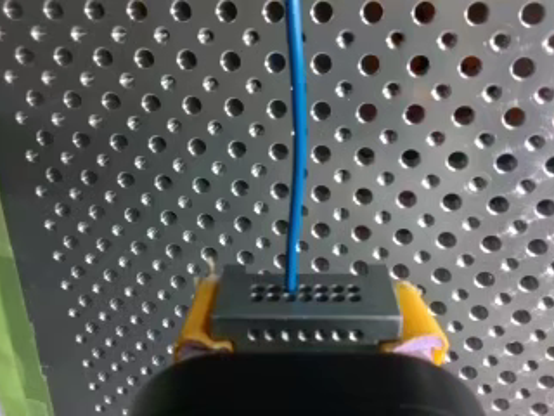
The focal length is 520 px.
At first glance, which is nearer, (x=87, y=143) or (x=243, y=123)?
(x=243, y=123)

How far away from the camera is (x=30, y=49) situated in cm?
24.9

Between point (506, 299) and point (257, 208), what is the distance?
13.2 centimetres

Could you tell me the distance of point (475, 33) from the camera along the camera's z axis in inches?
8.04

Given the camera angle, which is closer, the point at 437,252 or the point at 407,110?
the point at 407,110

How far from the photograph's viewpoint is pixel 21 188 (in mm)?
287

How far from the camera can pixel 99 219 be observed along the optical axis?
0.935 feet

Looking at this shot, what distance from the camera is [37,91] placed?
25.8cm

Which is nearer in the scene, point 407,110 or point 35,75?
point 407,110

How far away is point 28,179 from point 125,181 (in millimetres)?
54

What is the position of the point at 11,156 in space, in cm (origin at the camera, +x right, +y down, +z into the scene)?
(-13.8, -2.6, 27.9)

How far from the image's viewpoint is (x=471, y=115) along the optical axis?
222 millimetres

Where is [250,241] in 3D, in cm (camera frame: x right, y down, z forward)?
(-1.4, 1.8, 27.1)

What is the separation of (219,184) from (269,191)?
2.6 cm

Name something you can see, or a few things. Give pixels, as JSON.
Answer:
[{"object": "connector", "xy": [307, 307]}]

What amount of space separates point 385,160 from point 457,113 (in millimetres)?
37

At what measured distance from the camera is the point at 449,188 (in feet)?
0.767

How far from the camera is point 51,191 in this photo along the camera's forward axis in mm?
283
